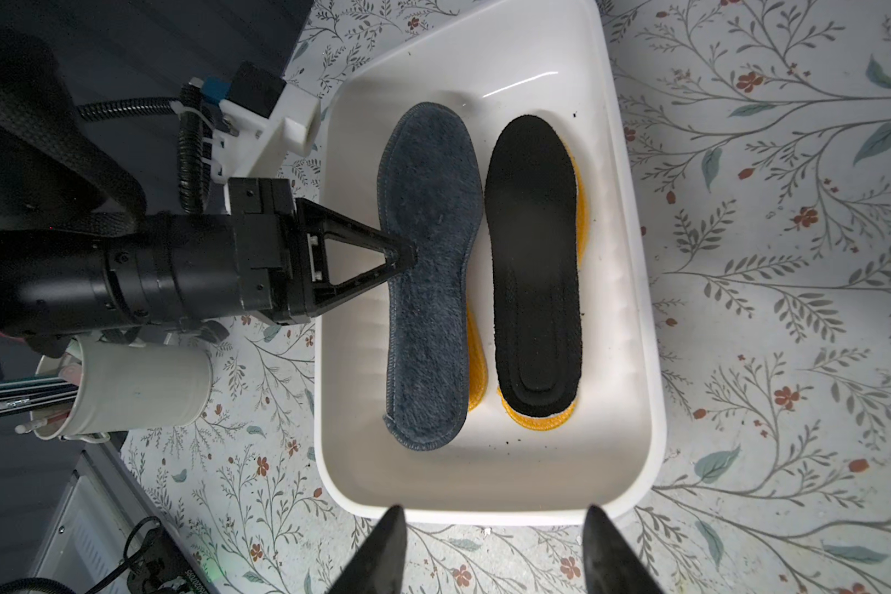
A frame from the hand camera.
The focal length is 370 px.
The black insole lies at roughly 29.9 cm from the camera.
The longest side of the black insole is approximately 22.9 cm.
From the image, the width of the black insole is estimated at 6.5 cm.
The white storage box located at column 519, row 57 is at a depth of 30.0 cm.
